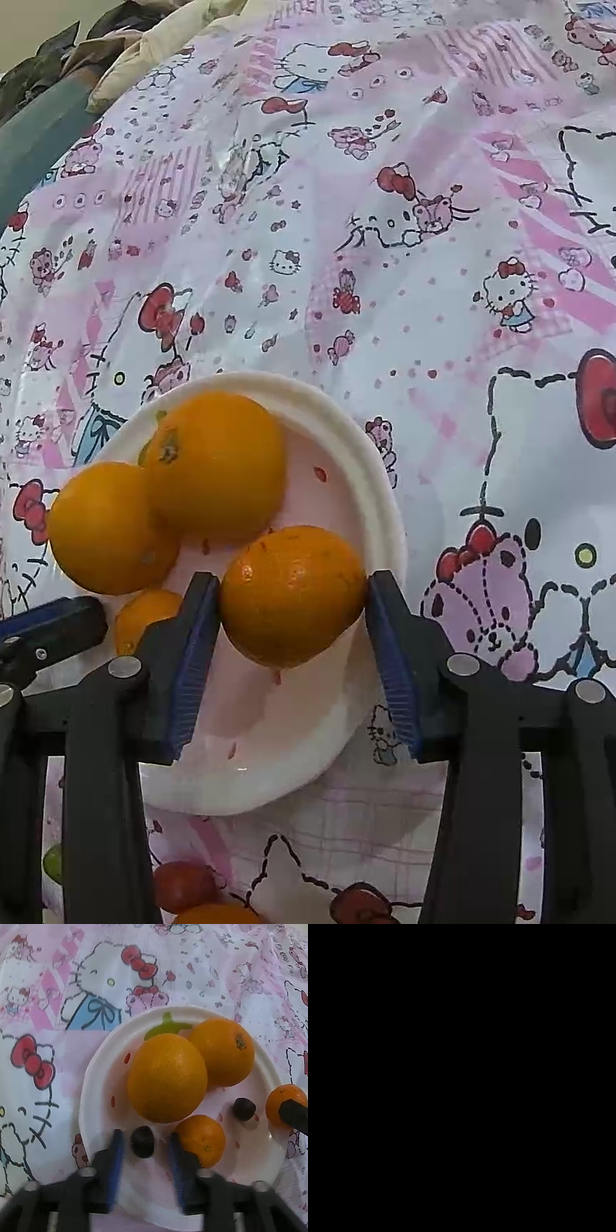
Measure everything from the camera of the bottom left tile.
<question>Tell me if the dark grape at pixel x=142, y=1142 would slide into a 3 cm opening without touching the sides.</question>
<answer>Yep</answer>
